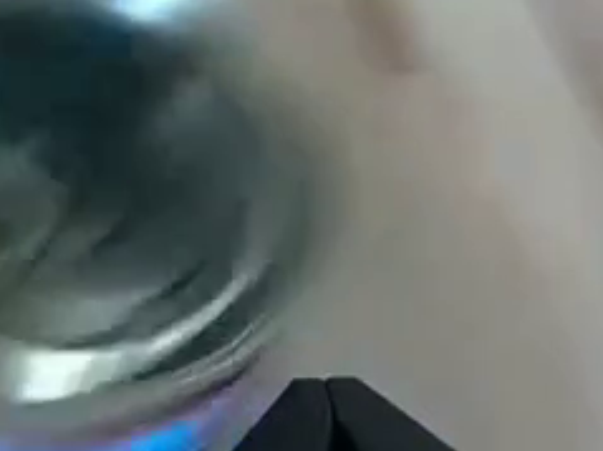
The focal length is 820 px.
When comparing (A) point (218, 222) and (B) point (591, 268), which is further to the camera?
(B) point (591, 268)

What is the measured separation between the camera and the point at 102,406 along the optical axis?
5.23 inches

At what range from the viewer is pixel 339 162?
187mm

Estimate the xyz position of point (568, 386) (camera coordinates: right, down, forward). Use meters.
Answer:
(0.053, 0.032, 0.163)

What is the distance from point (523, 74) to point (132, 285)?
0.408 ft

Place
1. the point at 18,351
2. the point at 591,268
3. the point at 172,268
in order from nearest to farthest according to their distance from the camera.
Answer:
the point at 18,351 → the point at 172,268 → the point at 591,268

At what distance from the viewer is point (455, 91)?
210 mm

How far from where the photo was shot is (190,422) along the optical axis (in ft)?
0.460

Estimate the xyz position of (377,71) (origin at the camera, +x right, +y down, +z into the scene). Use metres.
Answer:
(0.019, -0.038, 0.209)

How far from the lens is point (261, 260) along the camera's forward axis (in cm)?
16.2

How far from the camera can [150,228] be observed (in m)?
0.158

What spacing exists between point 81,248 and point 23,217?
12 millimetres

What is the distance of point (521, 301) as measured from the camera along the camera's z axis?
174 millimetres

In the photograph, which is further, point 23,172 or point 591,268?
point 591,268

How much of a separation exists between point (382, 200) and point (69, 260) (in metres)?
0.070

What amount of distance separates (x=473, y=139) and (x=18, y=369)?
120mm

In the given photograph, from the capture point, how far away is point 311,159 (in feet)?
0.607

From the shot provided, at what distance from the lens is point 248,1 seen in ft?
0.706

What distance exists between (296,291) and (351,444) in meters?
0.080

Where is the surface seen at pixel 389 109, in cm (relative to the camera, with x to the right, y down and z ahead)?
(2.1, -2.8, 20.1)

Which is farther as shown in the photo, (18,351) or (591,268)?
(591,268)

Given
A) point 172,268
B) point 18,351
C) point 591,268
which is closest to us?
point 18,351
